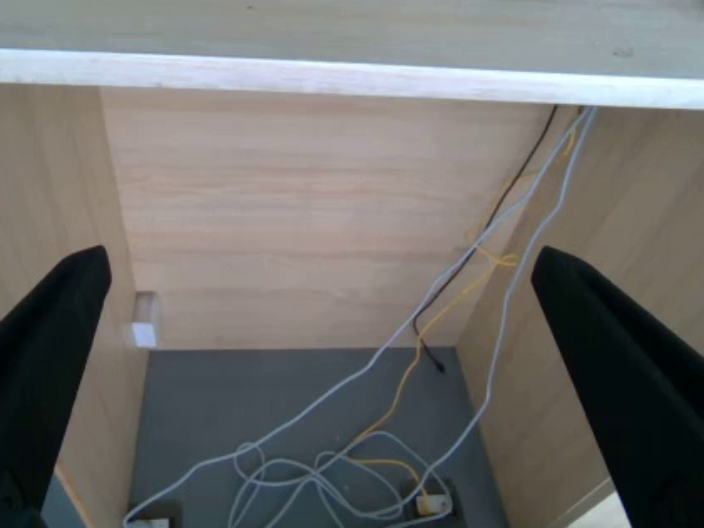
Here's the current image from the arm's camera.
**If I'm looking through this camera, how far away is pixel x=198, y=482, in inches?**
About 41.7 in from the camera.

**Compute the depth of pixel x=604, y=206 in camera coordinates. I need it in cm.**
Approximately 89.0 cm.

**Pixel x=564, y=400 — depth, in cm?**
Approximately 97.3 cm.

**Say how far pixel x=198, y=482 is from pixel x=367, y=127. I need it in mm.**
Around 754 mm, point to point.

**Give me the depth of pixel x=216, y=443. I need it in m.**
It's about 1.107 m away.

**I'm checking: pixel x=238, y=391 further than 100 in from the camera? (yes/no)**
no

